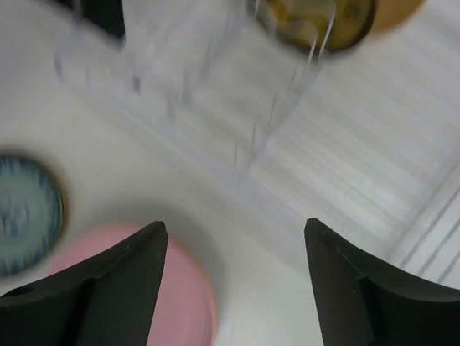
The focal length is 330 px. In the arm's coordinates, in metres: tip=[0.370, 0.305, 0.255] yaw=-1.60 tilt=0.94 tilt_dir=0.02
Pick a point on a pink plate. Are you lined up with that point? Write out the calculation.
Pink plate: pixel (184, 320)
Spot straight below the gripper: (258, 213)
Error right in the image ≈ -0.083 m
Error up in the image ≈ -0.116 m
Image right, in the arm's axes = (cos(yaw), sin(yaw)) = (cos(-1.60), sin(-1.60)) = (-0.029, -1.000)
Image up, in the arm's axes = (-sin(yaw), cos(yaw)) = (1.000, -0.029)
Move = error right · image right + error up · image up = -0.083 · (-0.029, -1.000) + (-0.116) · (1.000, -0.029) = (-0.114, 0.086) m
Goal = tip + move = (0.370, 0.305) + (-0.114, 0.086) = (0.256, 0.391) m
Length of the move = √((-0.114)² + 0.086²) = 0.143 m
Lined up (within 0.02 m)? 0.143 ≥ 0.02, so no
